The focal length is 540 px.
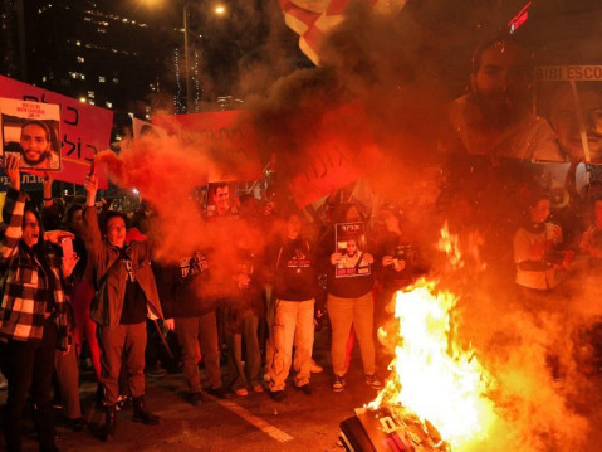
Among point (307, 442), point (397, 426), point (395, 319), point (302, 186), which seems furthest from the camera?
point (395, 319)

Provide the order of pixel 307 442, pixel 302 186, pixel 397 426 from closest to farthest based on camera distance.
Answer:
pixel 397 426 < pixel 307 442 < pixel 302 186

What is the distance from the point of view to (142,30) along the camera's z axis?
1345cm

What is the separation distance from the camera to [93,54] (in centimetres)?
5049

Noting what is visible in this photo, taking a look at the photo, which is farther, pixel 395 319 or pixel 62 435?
pixel 395 319

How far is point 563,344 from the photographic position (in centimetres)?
633

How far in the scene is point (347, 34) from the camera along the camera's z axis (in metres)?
4.94

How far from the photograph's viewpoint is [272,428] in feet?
17.0

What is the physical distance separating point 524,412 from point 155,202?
4.34 meters

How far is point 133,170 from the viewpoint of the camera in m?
6.07

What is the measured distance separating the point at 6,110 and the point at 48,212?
1283 millimetres

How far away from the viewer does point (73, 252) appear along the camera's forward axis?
18.0ft

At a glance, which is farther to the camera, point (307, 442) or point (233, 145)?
point (233, 145)

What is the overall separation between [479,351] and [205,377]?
136 inches

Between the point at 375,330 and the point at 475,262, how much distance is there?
1578 millimetres

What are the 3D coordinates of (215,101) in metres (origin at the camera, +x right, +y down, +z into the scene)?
(-1.05, -1.54, 6.78)

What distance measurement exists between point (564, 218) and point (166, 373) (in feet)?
19.5

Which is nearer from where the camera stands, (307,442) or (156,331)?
(307,442)

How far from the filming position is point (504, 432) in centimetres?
435

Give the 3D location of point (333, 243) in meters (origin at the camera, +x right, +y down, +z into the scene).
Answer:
(0.39, 0.21, 6.40)

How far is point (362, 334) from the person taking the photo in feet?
20.8

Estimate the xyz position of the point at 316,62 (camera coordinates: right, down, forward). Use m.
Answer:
(0.15, -1.62, 5.38)

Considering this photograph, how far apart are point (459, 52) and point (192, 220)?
3.40 meters
